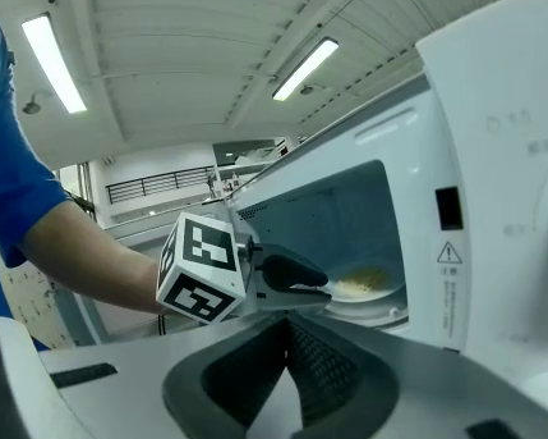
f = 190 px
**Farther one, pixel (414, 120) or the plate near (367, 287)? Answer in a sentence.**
Of pixel (414, 120) and the plate near (367, 287), the one sitting further away is the plate near (367, 287).

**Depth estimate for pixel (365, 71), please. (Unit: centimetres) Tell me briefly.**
The depth at pixel (365, 71) is 239.7 cm.

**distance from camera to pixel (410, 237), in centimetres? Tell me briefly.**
Pixel (410, 237) lies at roughly 9.4 cm from the camera.

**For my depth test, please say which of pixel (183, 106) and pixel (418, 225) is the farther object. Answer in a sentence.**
Comparing pixel (418, 225) and pixel (183, 106), the more distant object is pixel (183, 106).

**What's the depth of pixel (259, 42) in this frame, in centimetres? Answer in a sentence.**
Judging by eye, pixel (259, 42) is 167.8 cm from the camera.

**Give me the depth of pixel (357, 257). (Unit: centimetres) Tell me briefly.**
In camera coordinates, pixel (357, 257) has a depth of 43.5 cm.

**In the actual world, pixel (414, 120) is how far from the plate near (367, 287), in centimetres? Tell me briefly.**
Pixel (414, 120) and the plate near (367, 287) are 24.1 cm apart.

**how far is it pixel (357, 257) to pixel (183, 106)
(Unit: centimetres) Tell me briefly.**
As the crow flies, pixel (357, 257) to pixel (183, 106) is 306.0 cm.

